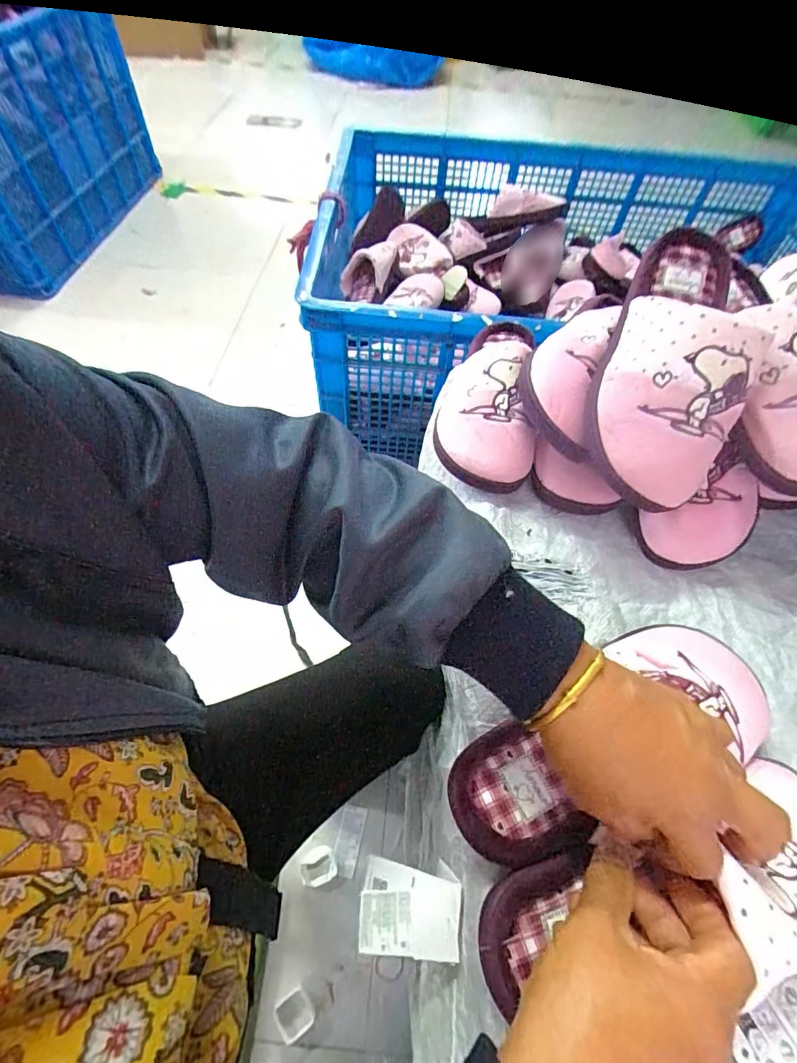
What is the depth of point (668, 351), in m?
0.328
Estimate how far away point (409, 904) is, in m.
0.345
